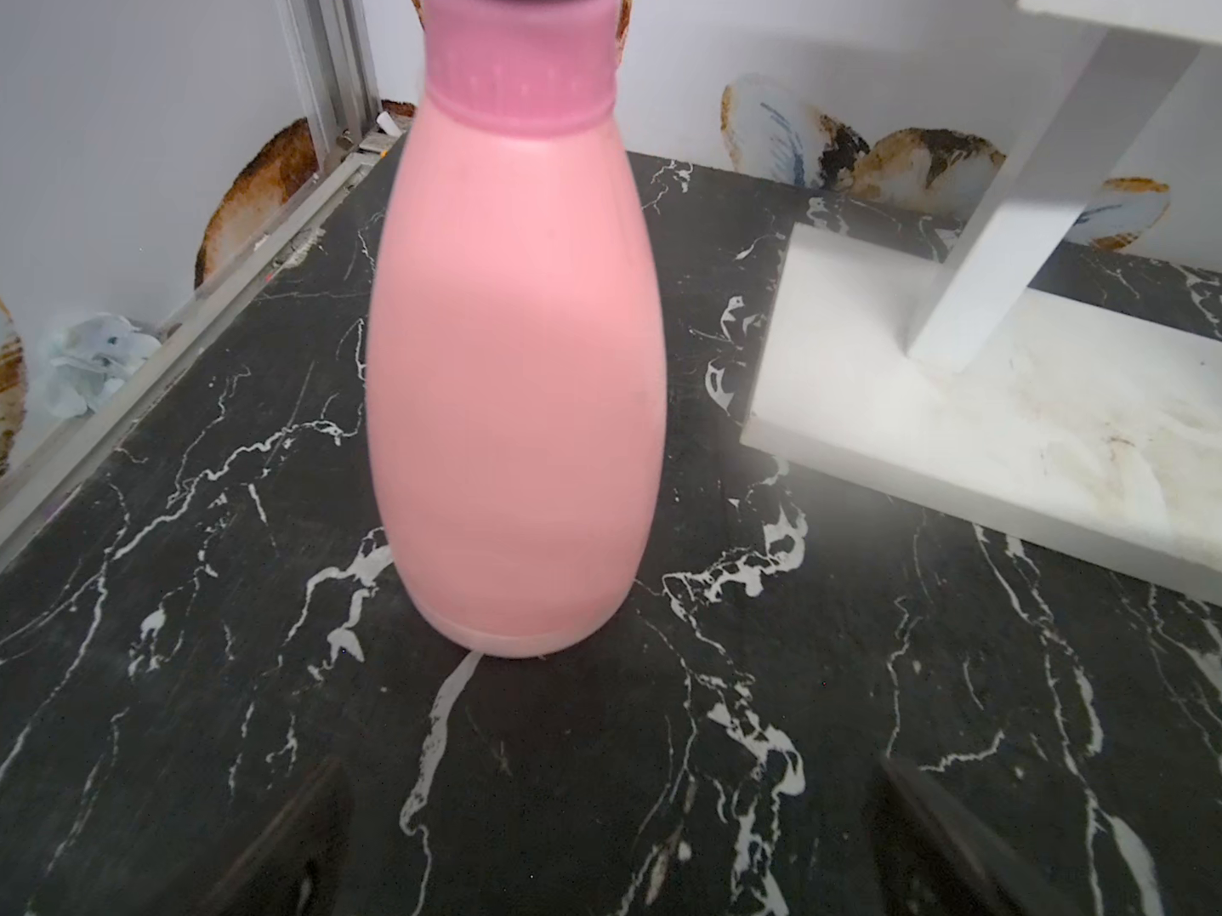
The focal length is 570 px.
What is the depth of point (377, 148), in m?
0.37
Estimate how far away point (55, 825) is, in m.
0.14
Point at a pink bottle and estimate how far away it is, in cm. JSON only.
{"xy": [514, 365], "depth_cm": 9.6}
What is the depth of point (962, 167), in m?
0.36
